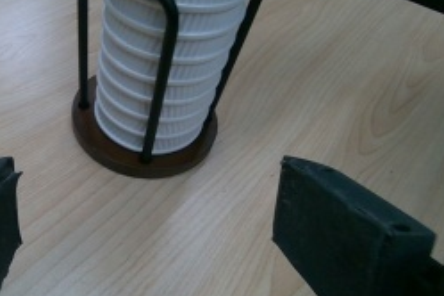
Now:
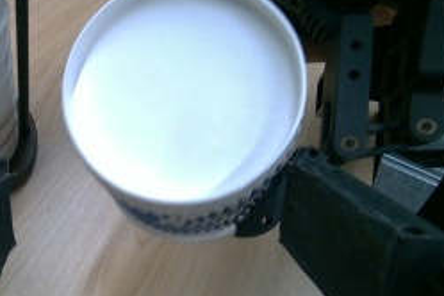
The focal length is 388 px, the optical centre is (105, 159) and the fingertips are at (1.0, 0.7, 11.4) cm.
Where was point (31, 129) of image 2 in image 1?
[213, 117]
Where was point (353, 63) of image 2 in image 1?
out of view
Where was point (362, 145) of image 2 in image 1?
out of view
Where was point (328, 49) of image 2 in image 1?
out of view
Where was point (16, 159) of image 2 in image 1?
[200, 140]
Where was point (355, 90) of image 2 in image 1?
out of view
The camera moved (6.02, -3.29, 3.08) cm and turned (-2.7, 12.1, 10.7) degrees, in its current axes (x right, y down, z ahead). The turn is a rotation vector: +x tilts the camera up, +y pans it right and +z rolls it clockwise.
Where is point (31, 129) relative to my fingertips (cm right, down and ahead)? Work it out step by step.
In image 1: (213, 117)
Lens distortion: small
Corrected for the turn = (213, 117) rotated by (2.7, -12.1, -10.7) degrees = (118, 89)
Parallax in x = 118 - 31 = 87 px
Pixels from centre = 118 - 105 = 13 px
Depth = (focal length * move right - pixels from centre * move ahead) / parallax = (388 * 6.02 - 13 * 3.08) / 87 = (2335.76 - 40.04) / 87 = 2295.72 / 87 = 26.4 cm
Right of the camera = (x - centre x) * depth / focal length = (31 - 105) * 26.4 / 388 = -5.0 cm
Down from the camera = (y - centre y) * depth / focal length = (129 - 159) * 26.4 / 388 = -2.0 cm
From the fingertips = (right, down, depth) - fingertips = (-5.0, -2.0, 26.4) - (1.0, 0.7, 11.4) = (-6.0, -2.7, 15.0) cm
Would the fingertips close on that exact spot? no
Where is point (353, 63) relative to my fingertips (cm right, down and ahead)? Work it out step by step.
In image 1: out of view, so can't triangulate
Depth by eye ≈ 12.6 cm
Right of the camera = (x - centre x) * depth / focal length = (353 - 105) * 12.6 / 388 = 8.1 cm
Down from the camera = (y - centre y) * depth / focal length = (63 - 159) * 12.6 / 388 = -3.1 cm
From the fingertips = (right, down, depth) - fingertips = (8.1, -3.1, 12.6) - (1.0, 0.7, 11.4) = (7.1, -3.8, 1.2) cm
Would the fingertips close on that exact spot? no
